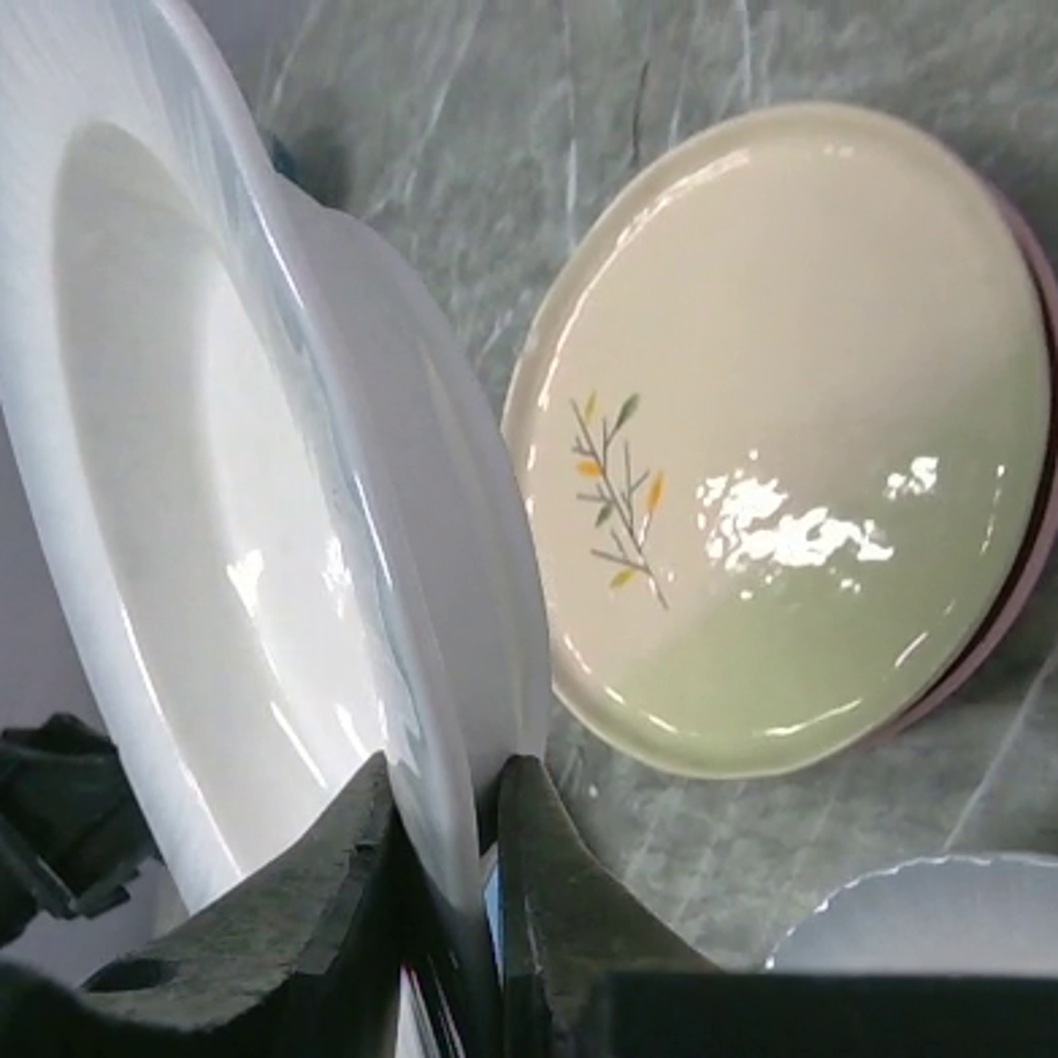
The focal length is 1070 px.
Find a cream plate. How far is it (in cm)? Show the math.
Location: (780, 391)
Edge pixels: (725, 124), (845, 746)
Size in the image = √((845 − 725)² + (746 − 124)²) = 633 px
Real size ≈ 20.0 cm
Distance from the camera = focal length × real size / size in the image = 1070 × 20.0 / 633 = 33.8 cm
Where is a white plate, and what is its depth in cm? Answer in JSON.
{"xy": [1045, 918], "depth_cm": 24.8}
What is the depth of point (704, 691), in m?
0.346
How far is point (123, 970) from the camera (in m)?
0.073
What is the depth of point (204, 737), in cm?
24.8
